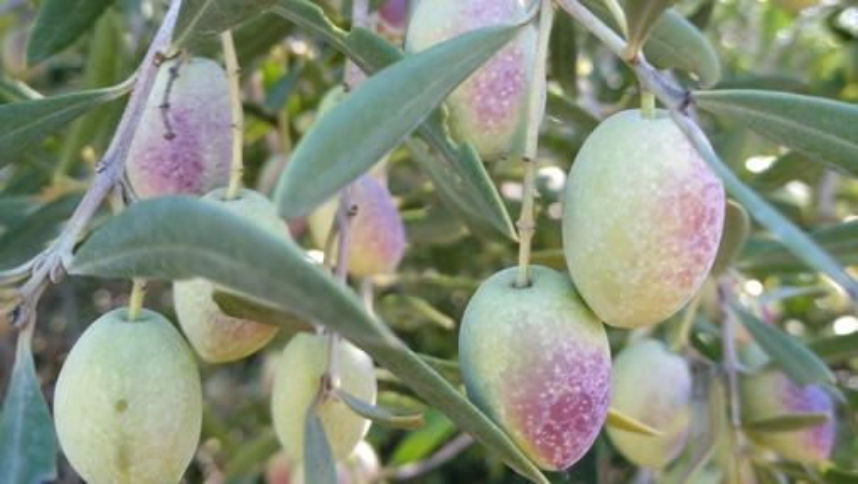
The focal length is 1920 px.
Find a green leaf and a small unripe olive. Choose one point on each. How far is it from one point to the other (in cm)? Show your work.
Green leaf: at (380, 117), depth ≈ 20.2 cm
Small unripe olive: at (639, 220), depth ≈ 20.7 cm
Gap across the image ≈ 3.0 cm
Depth gap = 20.7 - 20.2 = 0.5 cm
Straight-line distance = √(gap across the image² + depth gap²) = √(3.0² + 0.5²) = 3.0 cm
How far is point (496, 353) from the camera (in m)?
0.213
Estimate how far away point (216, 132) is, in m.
0.259
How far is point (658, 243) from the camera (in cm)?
20.8
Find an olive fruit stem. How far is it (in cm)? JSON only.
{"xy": [236, 115], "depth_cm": 24.7}
